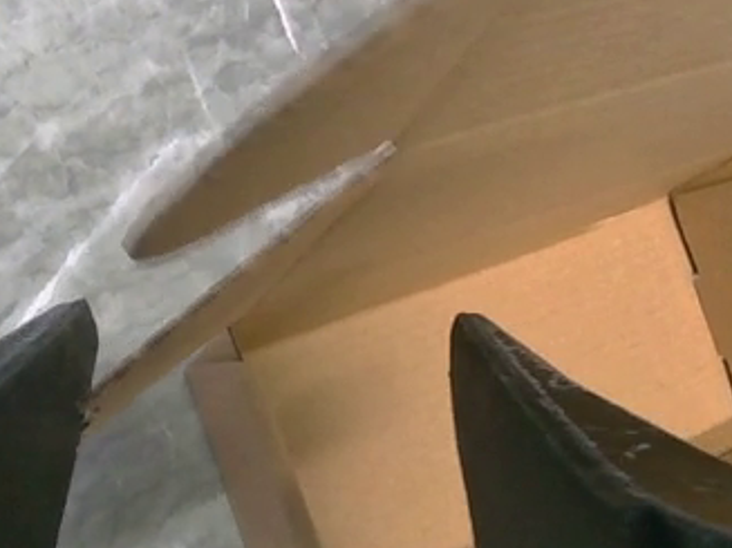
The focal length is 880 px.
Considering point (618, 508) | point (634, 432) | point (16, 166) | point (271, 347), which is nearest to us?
point (618, 508)

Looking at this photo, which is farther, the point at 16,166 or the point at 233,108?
the point at 233,108

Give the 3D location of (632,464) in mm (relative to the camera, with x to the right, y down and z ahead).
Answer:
(26, 18, 87)

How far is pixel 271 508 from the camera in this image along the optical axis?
205 mm

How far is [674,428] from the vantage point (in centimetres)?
30.7

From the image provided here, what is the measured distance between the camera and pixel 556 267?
0.291 metres

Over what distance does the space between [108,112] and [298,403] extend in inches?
3.78

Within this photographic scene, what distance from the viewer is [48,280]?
0.722ft

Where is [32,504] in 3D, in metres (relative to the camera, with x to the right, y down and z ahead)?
(-0.045, 0.031, 0.118)

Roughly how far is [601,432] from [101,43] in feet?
0.627

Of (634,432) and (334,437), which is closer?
(634,432)

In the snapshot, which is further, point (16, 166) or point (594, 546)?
point (16, 166)

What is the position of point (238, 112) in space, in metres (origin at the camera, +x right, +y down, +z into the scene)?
(-0.038, -0.048, 0.255)

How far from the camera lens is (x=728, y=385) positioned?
31.8 cm

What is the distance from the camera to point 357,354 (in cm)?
25.5

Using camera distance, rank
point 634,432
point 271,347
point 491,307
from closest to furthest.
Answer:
point 634,432, point 271,347, point 491,307

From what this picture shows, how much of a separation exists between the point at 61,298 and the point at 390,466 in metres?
0.103

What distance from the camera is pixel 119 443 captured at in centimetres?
22.2

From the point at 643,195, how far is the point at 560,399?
18.4cm

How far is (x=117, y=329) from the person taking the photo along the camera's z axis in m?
0.227

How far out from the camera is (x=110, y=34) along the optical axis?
0.785ft

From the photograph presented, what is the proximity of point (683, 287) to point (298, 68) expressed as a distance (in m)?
0.154

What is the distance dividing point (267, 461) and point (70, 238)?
3.13 inches
